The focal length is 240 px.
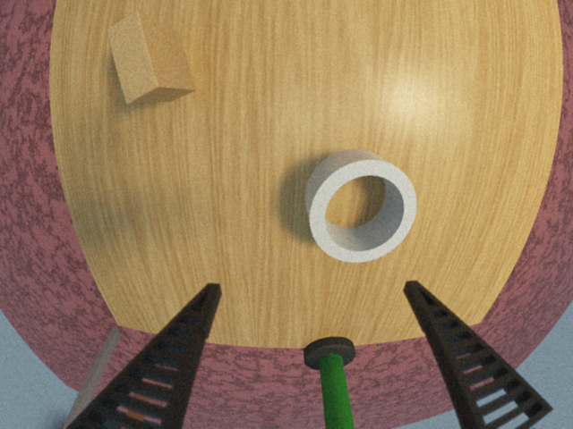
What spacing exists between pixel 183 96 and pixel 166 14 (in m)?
0.095

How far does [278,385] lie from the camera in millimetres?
1669

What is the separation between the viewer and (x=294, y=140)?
0.744 feet

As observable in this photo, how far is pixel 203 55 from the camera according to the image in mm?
187

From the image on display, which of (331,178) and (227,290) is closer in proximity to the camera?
(331,178)

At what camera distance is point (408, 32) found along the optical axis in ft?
0.572

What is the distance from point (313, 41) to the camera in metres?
0.184

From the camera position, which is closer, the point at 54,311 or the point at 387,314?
the point at 387,314

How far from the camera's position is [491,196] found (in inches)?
9.92

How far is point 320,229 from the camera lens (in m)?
0.214

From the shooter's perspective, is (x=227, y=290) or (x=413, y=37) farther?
(x=227, y=290)

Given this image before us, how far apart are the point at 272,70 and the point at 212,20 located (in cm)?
8.1

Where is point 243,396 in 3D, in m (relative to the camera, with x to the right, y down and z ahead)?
(-0.394, 1.687, 1.796)

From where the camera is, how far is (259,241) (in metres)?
0.275

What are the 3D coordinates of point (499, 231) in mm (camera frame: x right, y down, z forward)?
(331, 26, 277)

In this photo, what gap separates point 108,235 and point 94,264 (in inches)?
3.15

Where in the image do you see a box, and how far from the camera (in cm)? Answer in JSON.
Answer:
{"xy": [149, 60], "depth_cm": 12.2}

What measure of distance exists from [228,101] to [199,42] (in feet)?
0.228
